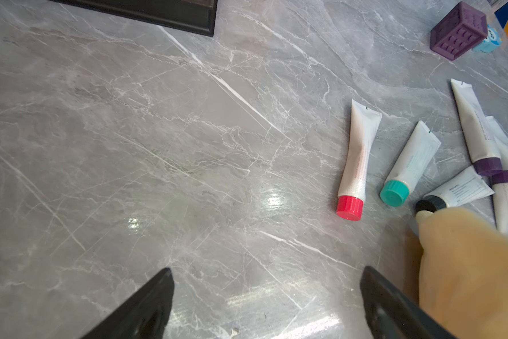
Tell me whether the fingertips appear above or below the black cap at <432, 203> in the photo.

Below.

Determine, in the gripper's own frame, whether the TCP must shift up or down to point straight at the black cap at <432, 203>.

down

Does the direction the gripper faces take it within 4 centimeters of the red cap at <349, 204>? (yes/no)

No.

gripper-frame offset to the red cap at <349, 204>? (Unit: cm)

right: 9.0; down: 4.3; forward: 11.3

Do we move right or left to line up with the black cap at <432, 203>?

right

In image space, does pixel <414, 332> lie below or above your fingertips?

Below.

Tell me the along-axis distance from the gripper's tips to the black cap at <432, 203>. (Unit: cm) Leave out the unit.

14.1

